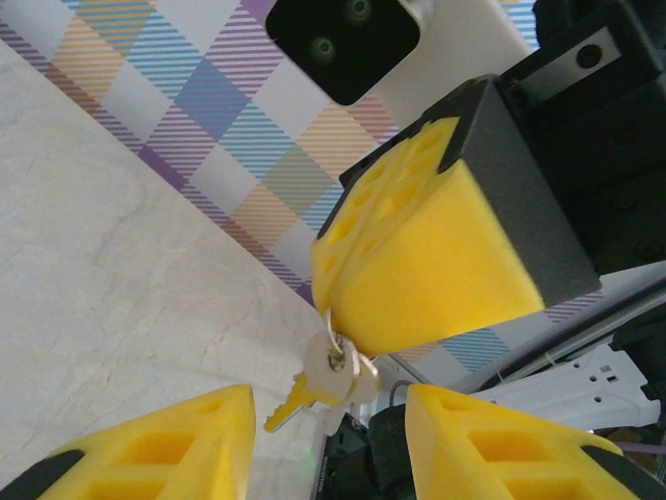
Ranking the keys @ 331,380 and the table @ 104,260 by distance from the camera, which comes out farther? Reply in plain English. Of the keys @ 331,380 and the table @ 104,260, the one farther from the camera is the table.
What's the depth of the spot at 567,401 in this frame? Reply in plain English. The photo places the spot at 567,401 at a depth of 36.1 centimetres.
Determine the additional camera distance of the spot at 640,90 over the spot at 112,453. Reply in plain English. Relative to the spot at 112,453, the spot at 640,90 is further back by 4.1 centimetres.
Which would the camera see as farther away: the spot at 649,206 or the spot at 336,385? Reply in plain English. For the spot at 649,206 versus the spot at 336,385, the deeper object is the spot at 649,206.
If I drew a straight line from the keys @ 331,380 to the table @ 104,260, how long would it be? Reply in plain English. A string stretched from the keys @ 331,380 to the table @ 104,260 would measure 44.3 centimetres.
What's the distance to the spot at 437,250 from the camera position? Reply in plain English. Seen from the camera, the spot at 437,250 lies at a depth of 7.7 centimetres.
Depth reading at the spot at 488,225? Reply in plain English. The scene depth at the spot at 488,225 is 7.7 centimetres.
